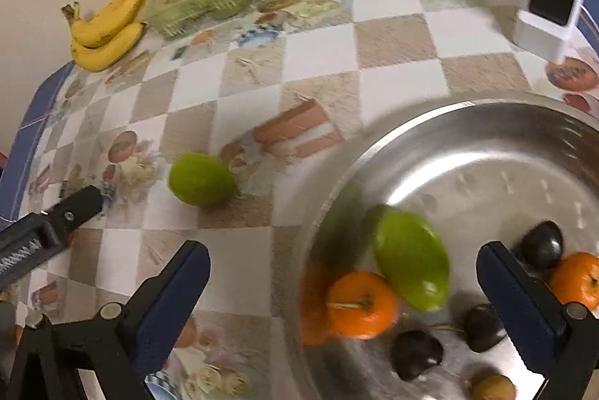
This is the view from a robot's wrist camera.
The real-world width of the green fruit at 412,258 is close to 3.3 cm.
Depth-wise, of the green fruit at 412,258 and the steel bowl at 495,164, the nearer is the green fruit.
